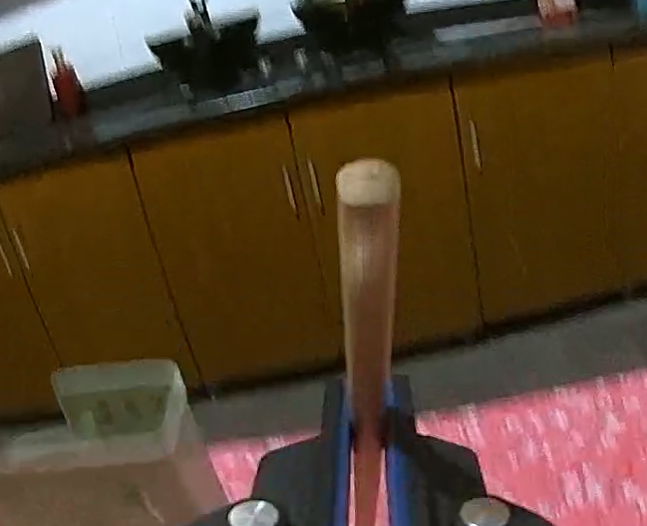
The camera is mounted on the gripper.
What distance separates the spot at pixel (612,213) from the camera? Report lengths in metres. around 1.46 m
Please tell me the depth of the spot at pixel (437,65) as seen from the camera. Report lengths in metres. around 1.30 m
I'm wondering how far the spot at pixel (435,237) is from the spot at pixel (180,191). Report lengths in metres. around 0.61 m
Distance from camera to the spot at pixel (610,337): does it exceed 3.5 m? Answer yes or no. no
